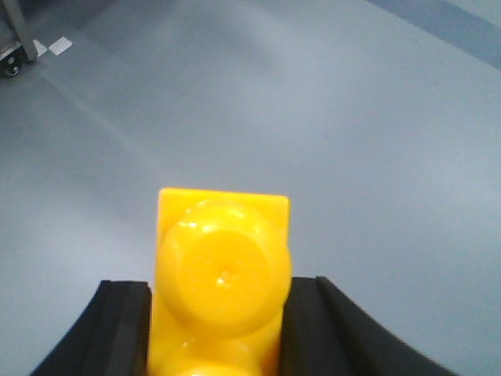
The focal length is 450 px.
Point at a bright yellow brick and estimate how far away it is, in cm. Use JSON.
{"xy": [222, 270], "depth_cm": 9.9}
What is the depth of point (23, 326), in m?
1.044
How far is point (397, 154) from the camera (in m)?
1.342
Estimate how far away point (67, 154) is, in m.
1.265
